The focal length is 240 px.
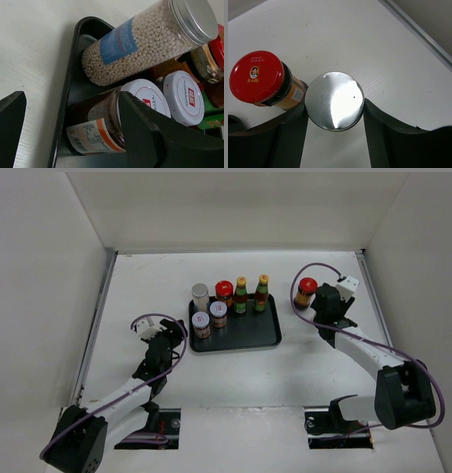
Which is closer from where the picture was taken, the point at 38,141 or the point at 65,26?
the point at 38,141

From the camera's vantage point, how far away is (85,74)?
30.2cm

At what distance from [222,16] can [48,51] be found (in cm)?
56.4

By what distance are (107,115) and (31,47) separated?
0.395ft

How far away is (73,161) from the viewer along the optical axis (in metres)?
0.257

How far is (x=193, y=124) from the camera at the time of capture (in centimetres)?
26.4

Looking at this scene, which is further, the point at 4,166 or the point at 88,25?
the point at 88,25

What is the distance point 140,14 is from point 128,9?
0.189 metres

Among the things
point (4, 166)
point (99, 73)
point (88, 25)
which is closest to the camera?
point (4, 166)

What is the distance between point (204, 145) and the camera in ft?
0.222

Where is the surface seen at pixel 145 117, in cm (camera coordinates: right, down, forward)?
(1.3, 1.4, 10.0)

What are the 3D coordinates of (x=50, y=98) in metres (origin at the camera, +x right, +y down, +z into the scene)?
(-0.068, 0.016, 0.258)

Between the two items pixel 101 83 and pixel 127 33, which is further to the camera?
pixel 101 83

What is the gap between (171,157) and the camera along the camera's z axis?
0.223 feet

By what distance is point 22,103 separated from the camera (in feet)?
0.462

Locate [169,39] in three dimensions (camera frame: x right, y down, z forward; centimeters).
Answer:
(5.2, -4.1, 22.3)

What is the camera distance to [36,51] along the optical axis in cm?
26.2

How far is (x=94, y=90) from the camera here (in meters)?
0.308

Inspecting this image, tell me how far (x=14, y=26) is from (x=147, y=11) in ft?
0.475

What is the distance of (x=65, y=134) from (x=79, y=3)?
19.1 cm

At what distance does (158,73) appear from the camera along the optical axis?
320mm

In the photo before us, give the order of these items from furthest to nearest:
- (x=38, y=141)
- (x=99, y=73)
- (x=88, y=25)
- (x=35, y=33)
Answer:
(x=88, y=25), (x=99, y=73), (x=35, y=33), (x=38, y=141)

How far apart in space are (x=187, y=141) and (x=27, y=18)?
245mm
